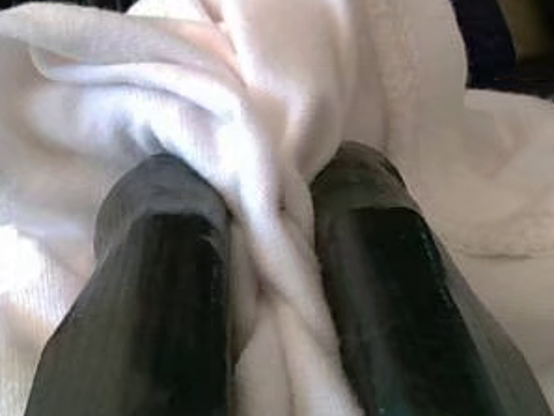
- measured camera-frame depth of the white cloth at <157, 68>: 8 centimetres
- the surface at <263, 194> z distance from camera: 7 centimetres
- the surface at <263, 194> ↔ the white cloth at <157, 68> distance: 2 centimetres
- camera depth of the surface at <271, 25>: 9 centimetres
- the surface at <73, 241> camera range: 10 centimetres
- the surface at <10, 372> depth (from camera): 9 centimetres
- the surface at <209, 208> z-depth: 7 centimetres
